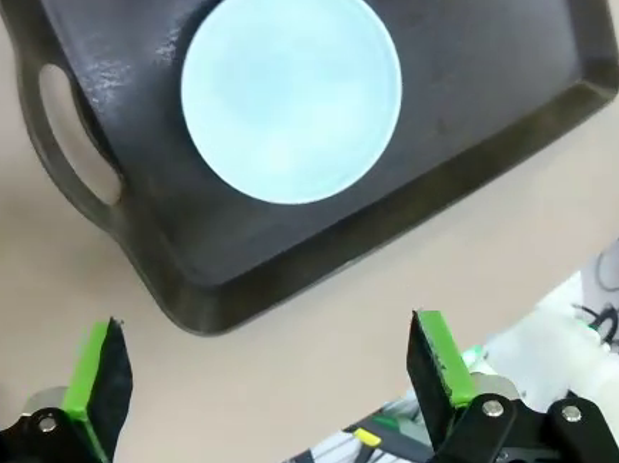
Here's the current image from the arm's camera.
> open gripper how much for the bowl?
approx. 0.114 meters
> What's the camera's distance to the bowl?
approx. 0.249 meters
